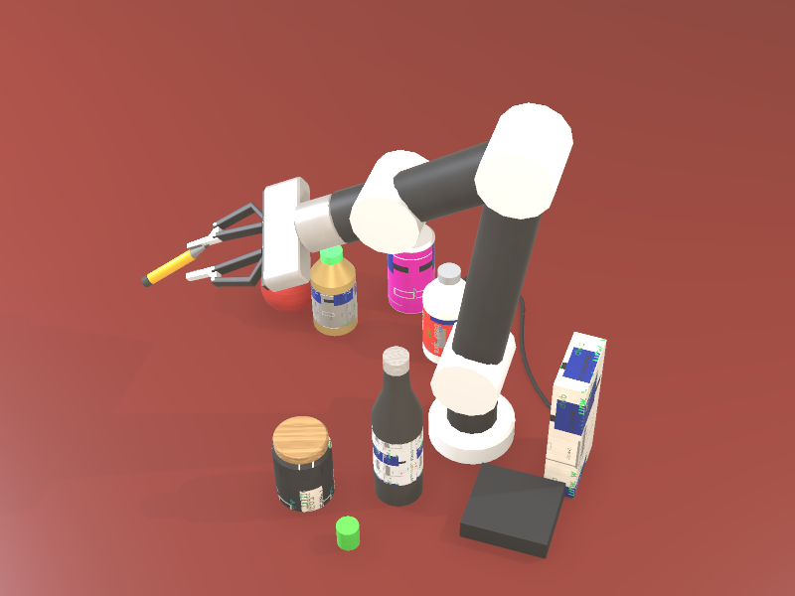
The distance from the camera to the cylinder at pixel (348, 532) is five feet.
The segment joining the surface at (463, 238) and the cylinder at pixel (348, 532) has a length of two feet.
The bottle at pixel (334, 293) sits six feet from the camera.
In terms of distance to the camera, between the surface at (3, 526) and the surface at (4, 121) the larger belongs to the surface at (4, 121).
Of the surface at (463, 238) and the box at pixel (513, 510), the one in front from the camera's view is the box at pixel (513, 510).
